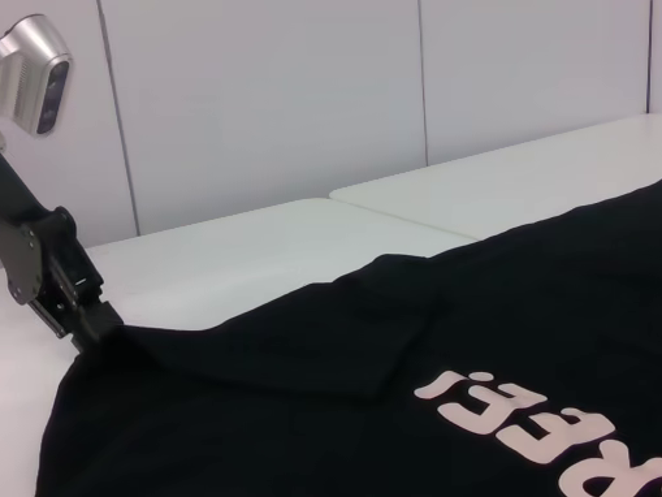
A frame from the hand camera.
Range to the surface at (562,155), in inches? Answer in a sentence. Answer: The distance from the camera to the surface at (562,155) is 40.1 inches.
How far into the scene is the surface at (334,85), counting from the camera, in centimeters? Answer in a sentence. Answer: The surface at (334,85) has a depth from the camera of 96.1 centimeters.
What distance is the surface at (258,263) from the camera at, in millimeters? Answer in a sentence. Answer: Relative to the camera, the surface at (258,263) sits at a depth of 710 millimeters.
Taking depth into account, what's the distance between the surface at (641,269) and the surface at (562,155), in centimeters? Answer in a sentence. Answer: The distance of the surface at (641,269) from the surface at (562,155) is about 44.5 centimeters.
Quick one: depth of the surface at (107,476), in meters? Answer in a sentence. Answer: From the viewpoint of this photo, the surface at (107,476) is 0.389 meters away.
